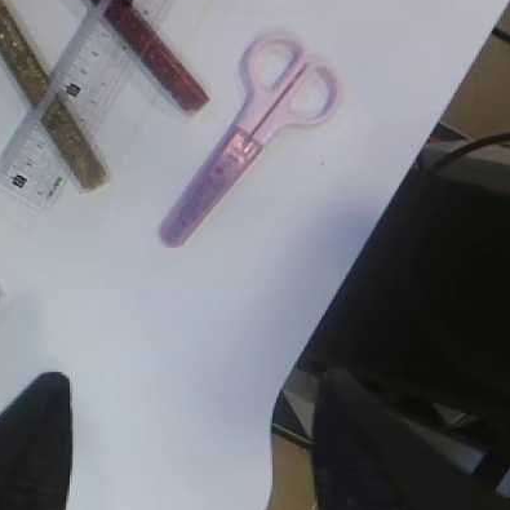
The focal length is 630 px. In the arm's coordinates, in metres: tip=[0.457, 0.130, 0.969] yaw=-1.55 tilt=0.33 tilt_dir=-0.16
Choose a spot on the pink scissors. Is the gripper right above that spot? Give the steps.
Pink scissors: at (269, 112)
Where the gripper would land: (163, 291)
Gap right in the image ~ 0.053 m
Gap up in the image ~ 0.091 m
Image right, in the arm's axes = (cos(yaw), sin(yaw)) = (cos(-1.55), sin(-1.55)) = (0.021, -1.000)
Image up, in the arm's axes = (-sin(yaw), cos(yaw)) = (1.000, 0.021)
Move = gap right * image right + gap up * image up = 0.053 * (0.021, -1.000) + 0.091 * (1.000, 0.021) = (0.092, -0.051) m
New position = tip + move = (0.457, 0.130) + (0.092, -0.051) = (0.549, 0.079) m
Distance to move = sqrt(0.092**2 + (-0.051)**2) = 0.105 m
Lined up (within 0.02 m)? 0.105 >= 0.02, so no
